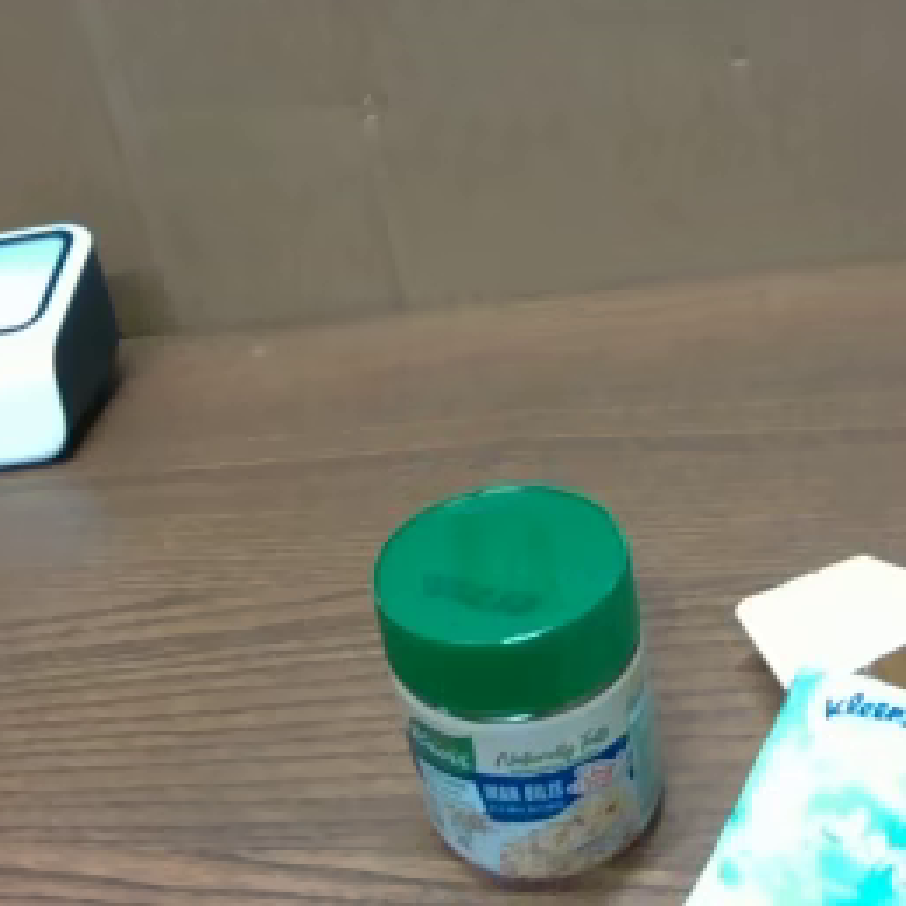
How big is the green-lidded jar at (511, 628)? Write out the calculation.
Actual span ≈ 9.9 cm
Edge pixels: (484, 492), (561, 876)
Span in the image = √((561 − 484)² + (876 − 492)²) = 392 px
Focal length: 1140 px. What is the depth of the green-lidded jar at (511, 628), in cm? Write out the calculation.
Depth = focal length × actual span / span in the image = 1140 × 9.9 / 392 = 28.8 cm
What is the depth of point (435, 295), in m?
0.66
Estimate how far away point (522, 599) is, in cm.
27.0
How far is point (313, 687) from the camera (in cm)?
38.5
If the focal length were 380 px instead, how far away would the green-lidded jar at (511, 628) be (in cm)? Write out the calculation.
Depth = focal length × actual span / span in the image = 380 × 9.9 / 392 = 9.6 cm
